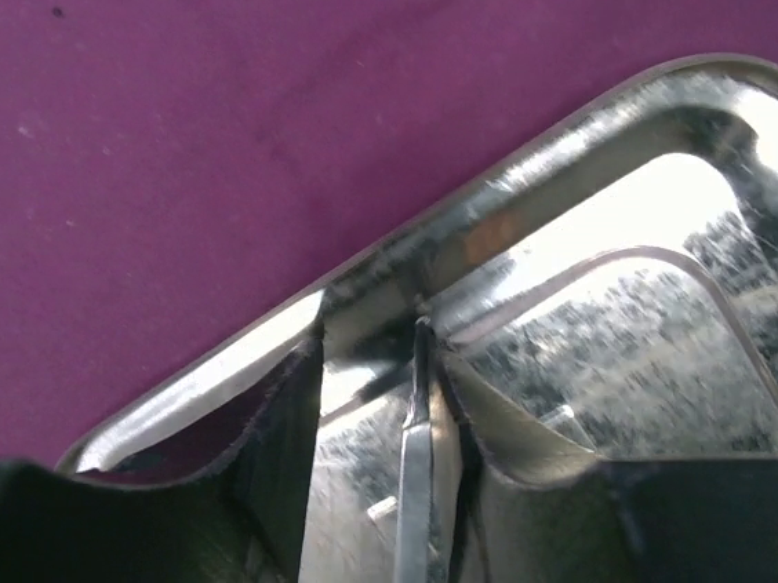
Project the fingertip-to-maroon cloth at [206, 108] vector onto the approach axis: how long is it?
42 millimetres
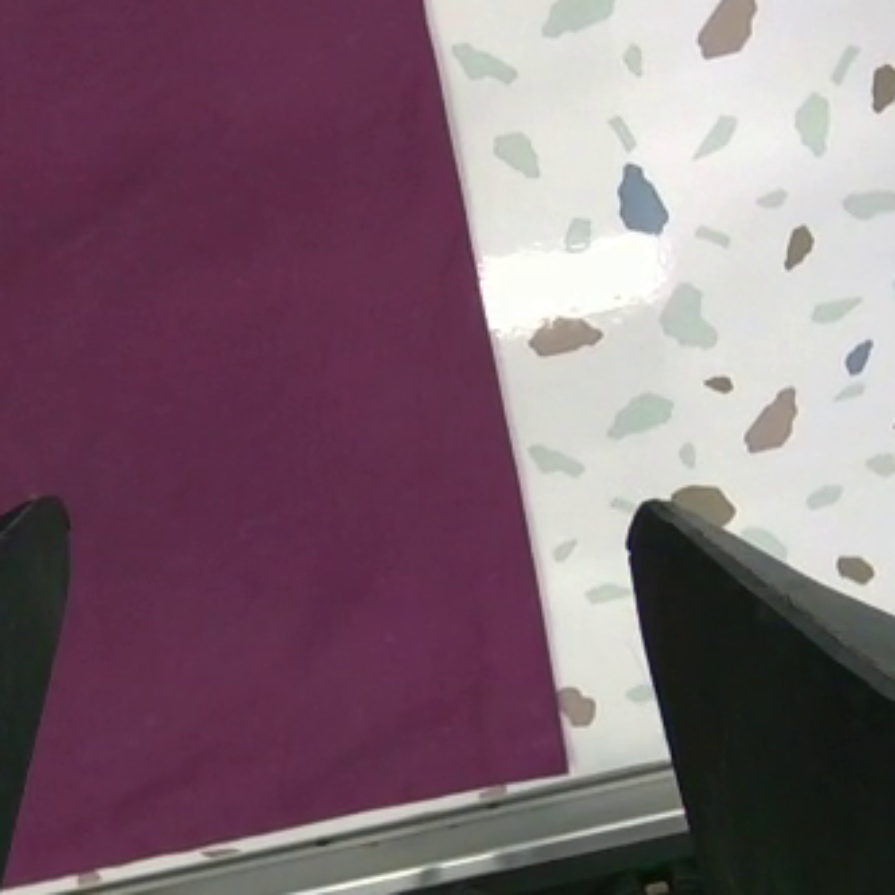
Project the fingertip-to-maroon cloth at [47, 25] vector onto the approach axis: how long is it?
170 millimetres
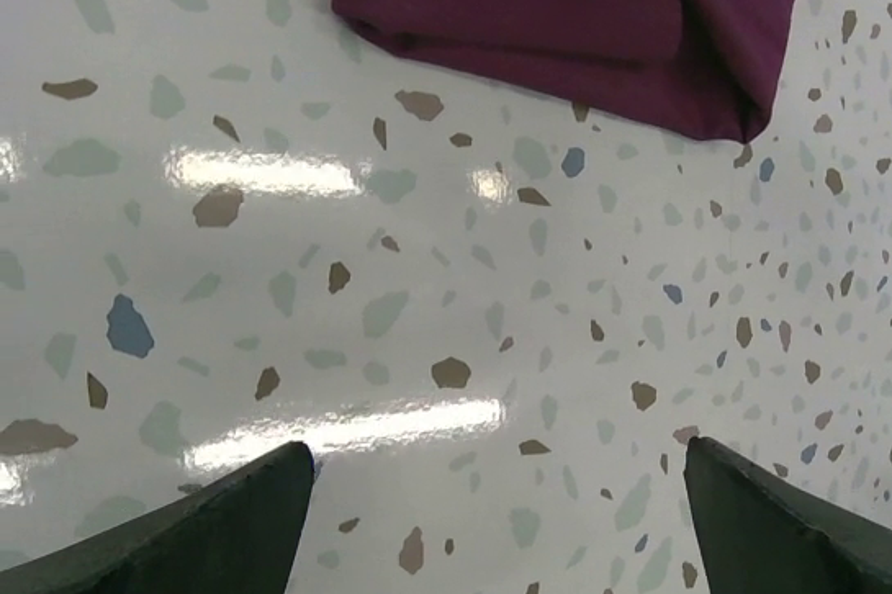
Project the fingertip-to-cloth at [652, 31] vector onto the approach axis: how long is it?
209 millimetres
